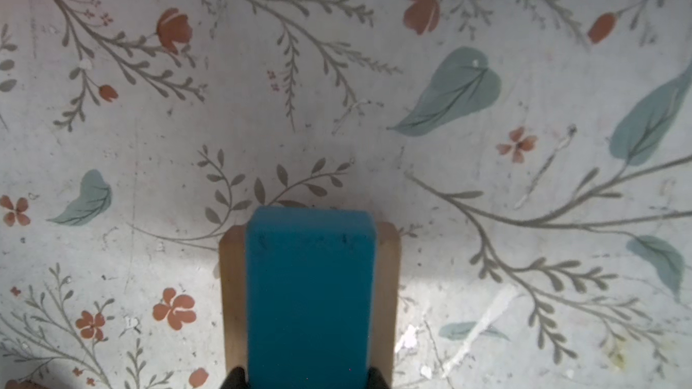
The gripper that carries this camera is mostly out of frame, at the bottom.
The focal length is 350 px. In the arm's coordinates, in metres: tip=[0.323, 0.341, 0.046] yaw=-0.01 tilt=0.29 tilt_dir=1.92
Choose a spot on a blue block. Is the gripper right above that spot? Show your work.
Blue block: at (309, 316)
Where the gripper would land: (303, 387)
Error right in the picture ~ 0.002 m
Error up in the picture ~ 0.025 m
Picture right, in the arm's axes = (cos(yaw), sin(yaw)) = (cos(-0.01), sin(-0.01)) = (1.000, -0.010)
Picture up, in the arm's axes = (-sin(yaw), cos(yaw)) = (0.010, 1.000)
Move = error right * picture right + error up * picture up = 0.002 * (1.000, -0.010) + 0.025 * (0.010, 1.000) = (0.002, 0.025) m
Target = tip + move = (0.323, 0.341) + (0.002, 0.025) = (0.325, 0.366) m
Length of the move = sqrt(0.002**2 + 0.025**2) = 0.025 m
Lined up (within 0.02 m)? 0.025 >= 0.02, so no
